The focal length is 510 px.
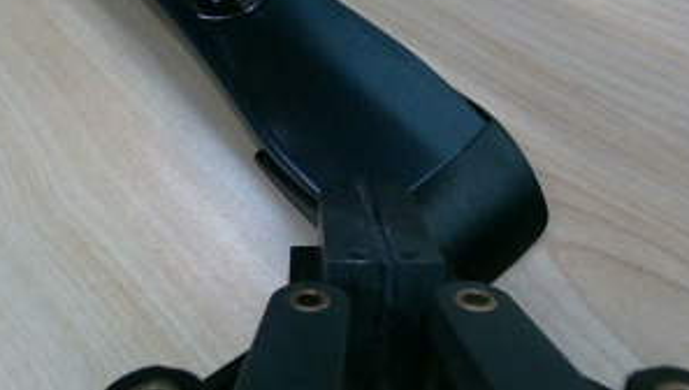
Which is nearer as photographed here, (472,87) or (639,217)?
(639,217)

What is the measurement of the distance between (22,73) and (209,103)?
67 mm

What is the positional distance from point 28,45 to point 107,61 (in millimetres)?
32

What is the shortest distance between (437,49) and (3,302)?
13.8 centimetres

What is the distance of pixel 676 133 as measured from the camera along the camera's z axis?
13.7 cm

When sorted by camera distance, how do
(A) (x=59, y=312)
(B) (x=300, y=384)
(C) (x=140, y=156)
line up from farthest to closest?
(C) (x=140, y=156)
(A) (x=59, y=312)
(B) (x=300, y=384)

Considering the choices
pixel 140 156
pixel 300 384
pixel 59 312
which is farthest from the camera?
pixel 140 156

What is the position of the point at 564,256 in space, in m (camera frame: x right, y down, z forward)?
(0.052, 0.015, 0.123)

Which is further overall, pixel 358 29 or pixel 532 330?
pixel 358 29

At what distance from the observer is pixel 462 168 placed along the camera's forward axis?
11.4cm

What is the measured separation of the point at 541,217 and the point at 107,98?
12.9 centimetres

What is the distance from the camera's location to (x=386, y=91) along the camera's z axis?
0.126 metres

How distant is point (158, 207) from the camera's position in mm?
133

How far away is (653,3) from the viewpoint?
0.158m

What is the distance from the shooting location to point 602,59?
149 millimetres

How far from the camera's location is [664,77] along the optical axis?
0.476ft

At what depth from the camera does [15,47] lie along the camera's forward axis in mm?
164

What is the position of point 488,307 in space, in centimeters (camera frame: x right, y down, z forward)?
(1.9, 1.5, 7.0)

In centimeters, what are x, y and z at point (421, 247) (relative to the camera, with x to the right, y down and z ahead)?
(1.2, 0.8, 7.8)

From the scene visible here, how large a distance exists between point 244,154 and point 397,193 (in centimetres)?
5.9

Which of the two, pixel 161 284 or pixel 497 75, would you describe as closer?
pixel 161 284

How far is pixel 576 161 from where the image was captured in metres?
0.134

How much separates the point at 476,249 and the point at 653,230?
4.9 cm
